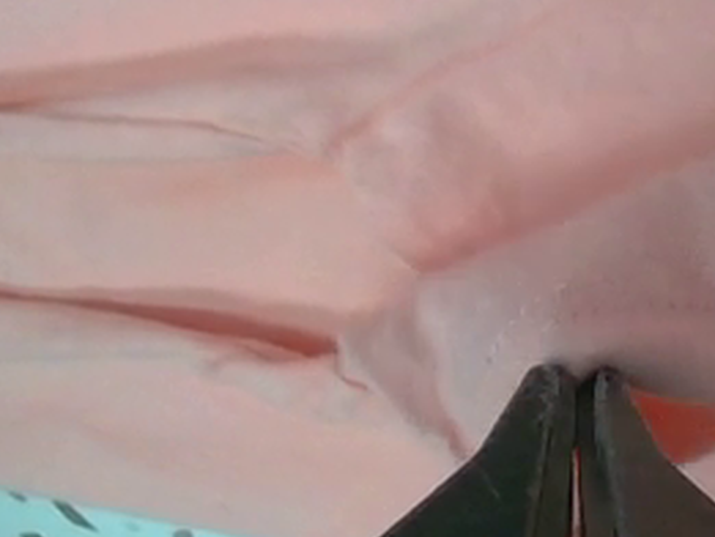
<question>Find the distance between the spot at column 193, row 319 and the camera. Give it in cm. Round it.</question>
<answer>I'd say 29 centimetres.</answer>
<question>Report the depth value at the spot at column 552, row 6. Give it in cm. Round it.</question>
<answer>19 centimetres or so.</answer>
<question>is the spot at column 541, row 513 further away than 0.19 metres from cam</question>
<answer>no</answer>
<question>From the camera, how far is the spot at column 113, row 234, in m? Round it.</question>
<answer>Estimated at 0.30 metres.</answer>
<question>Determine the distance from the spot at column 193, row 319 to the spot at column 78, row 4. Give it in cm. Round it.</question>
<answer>Close to 8 centimetres.</answer>
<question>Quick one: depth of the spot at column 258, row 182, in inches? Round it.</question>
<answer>I'd estimate 10 inches.</answer>
